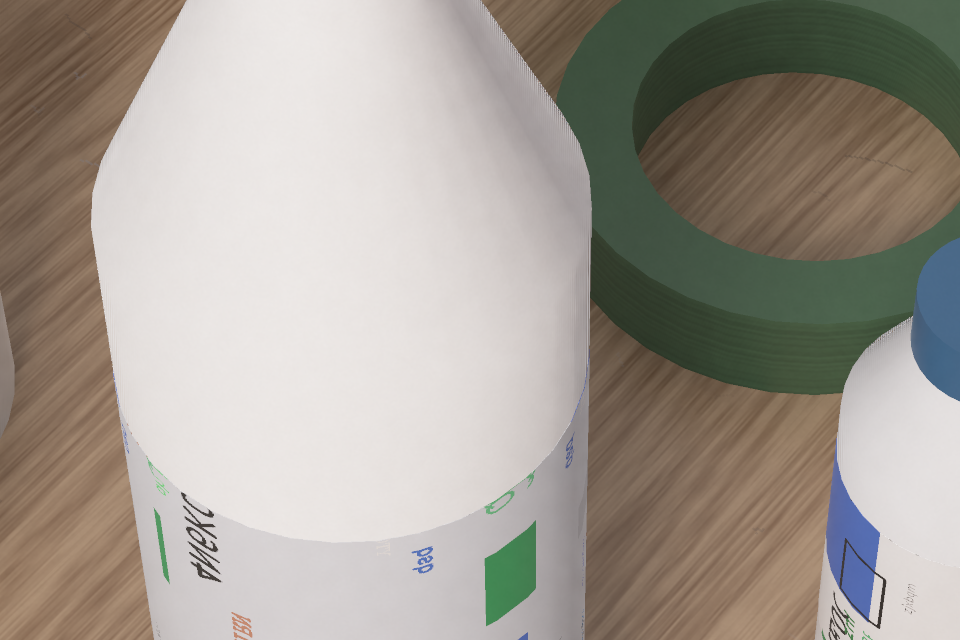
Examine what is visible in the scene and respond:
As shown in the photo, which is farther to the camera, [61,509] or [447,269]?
[61,509]

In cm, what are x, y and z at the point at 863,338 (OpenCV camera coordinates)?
(8.0, 0.4, 72.6)

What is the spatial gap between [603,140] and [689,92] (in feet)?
0.146

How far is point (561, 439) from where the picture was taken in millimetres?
547

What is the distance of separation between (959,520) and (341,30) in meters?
0.191

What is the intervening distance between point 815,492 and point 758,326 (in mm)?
36

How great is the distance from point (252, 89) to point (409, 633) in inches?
4.31

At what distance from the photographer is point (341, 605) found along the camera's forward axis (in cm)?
54.8

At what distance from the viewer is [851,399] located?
0.636m

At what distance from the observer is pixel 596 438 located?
2.407ft

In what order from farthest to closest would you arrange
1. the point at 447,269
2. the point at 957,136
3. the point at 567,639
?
the point at 957,136 > the point at 567,639 > the point at 447,269

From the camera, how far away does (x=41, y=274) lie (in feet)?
2.505

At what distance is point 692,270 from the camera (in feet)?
2.397

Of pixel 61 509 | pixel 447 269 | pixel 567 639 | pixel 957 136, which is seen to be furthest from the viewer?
pixel 957 136

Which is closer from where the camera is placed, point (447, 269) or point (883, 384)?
point (447, 269)

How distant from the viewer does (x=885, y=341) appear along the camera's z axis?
63.7 centimetres

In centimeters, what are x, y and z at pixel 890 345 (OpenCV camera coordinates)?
(7.4, 0.5, 63.1)

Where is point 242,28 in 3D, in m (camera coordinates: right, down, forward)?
(-0.033, -0.040, 0.484)

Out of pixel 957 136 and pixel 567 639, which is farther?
pixel 957 136

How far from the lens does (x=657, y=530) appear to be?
719 mm

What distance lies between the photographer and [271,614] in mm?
554

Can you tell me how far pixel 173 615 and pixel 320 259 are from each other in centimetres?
10.4

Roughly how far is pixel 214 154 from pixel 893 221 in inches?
11.97
